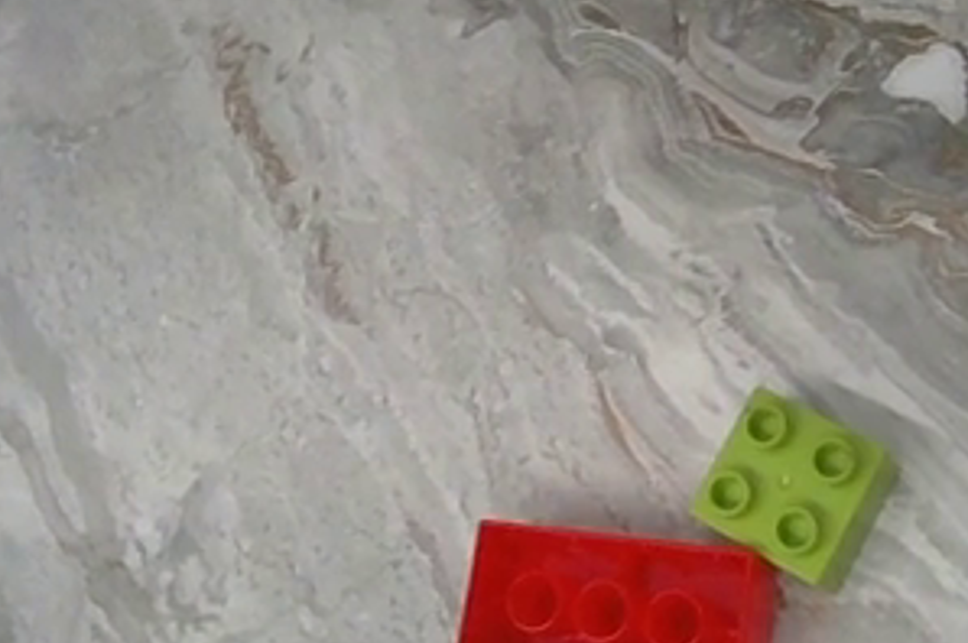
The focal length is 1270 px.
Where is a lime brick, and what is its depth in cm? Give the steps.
Location: (794, 485)
Opposite edges: (723, 450), (869, 528)
Span in pixels = √((869 − 723)² + (528 − 450)²) = 166 px
True span ≈ 3.4 cm
Distance = focal length × true span ÷ span in pixels = 1270 × 3.4 ÷ 166 = 26.0 cm
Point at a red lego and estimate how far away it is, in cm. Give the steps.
Location: (605, 615)
Opposite edges: (466, 596), (772, 633)
Span in pixels = √((772 − 466)² + (633 − 596)²) = 308 px
True span ≈ 6.7 cm
Distance = focal length × true span ÷ span in pixels = 1270 × 6.7 ÷ 308 = 27.6 cm
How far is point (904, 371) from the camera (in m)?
0.283
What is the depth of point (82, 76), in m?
0.432
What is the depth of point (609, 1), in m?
0.354
